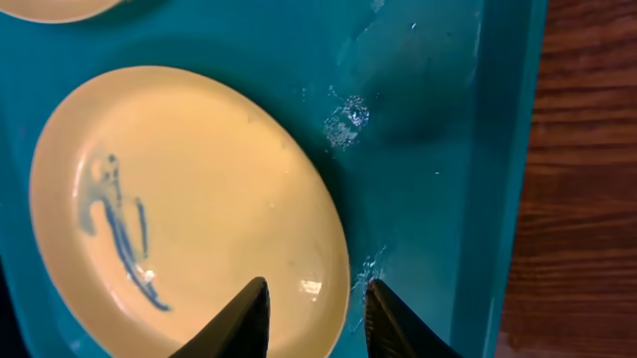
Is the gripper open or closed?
The gripper is open, with a gap between its two fingers.
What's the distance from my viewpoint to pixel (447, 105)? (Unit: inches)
5.2
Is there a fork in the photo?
No, there is no fork in view.
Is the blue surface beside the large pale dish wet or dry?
Wet, with water droplets
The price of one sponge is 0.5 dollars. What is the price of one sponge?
0.5 dollars
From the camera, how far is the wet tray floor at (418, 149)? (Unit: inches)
5.5
